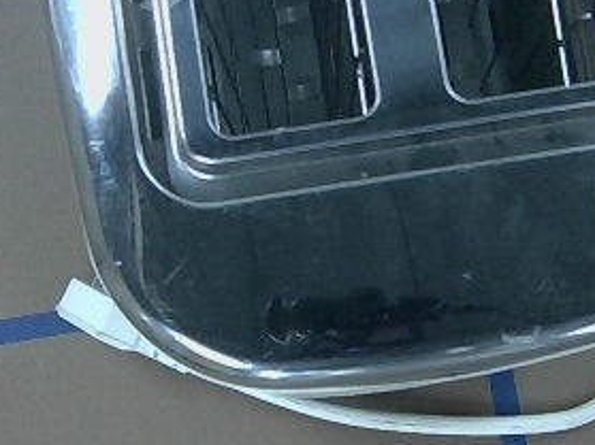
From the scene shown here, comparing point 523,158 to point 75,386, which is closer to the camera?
point 523,158

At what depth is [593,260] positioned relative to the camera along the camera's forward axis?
0.692ft

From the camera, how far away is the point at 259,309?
213 millimetres

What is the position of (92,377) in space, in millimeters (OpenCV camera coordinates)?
(-82, 63, 397)

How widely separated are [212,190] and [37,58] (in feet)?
0.764

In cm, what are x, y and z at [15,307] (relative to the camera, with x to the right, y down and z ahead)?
(-11.3, 3.5, 40.4)

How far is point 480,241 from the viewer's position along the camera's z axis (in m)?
0.212

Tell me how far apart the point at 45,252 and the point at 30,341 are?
37 millimetres

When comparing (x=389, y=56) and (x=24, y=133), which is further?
(x=24, y=133)

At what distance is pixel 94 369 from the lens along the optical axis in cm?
39.8

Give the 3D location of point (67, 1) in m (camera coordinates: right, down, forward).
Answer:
(-0.051, -0.049, 0.229)

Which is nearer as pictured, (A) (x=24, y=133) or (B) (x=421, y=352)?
(B) (x=421, y=352)

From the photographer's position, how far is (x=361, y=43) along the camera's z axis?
22.8 cm

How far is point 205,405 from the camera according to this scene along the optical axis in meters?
0.392

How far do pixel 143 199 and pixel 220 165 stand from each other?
0.72 inches

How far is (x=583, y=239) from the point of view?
0.212m

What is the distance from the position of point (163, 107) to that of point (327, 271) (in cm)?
5.2

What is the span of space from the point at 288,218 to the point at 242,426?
194 millimetres

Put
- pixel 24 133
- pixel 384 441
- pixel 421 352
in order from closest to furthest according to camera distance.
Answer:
pixel 421 352
pixel 384 441
pixel 24 133

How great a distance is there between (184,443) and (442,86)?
0.221 meters

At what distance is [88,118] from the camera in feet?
0.731

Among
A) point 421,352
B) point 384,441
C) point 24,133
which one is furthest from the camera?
point 24,133

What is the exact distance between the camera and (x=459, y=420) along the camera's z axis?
379mm
